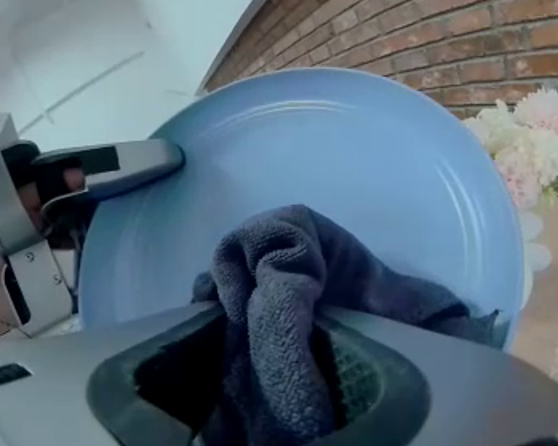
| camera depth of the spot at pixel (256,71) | 50 inches |
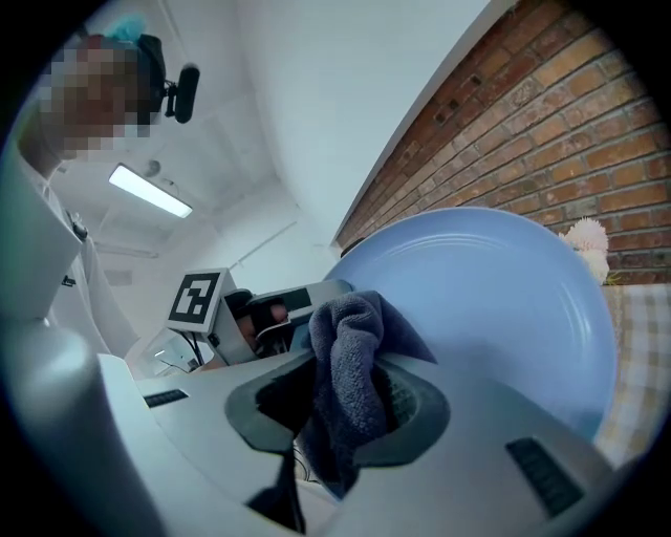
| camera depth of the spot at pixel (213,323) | 4 inches |
